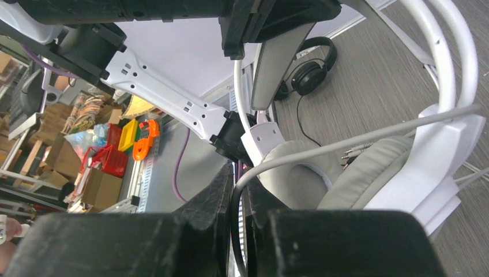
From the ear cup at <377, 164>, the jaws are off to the left as seen in the photo.
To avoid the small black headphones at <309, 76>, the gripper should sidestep left.
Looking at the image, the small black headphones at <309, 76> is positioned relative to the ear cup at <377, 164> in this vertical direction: up.
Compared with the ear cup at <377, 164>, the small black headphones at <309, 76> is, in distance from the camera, farther.
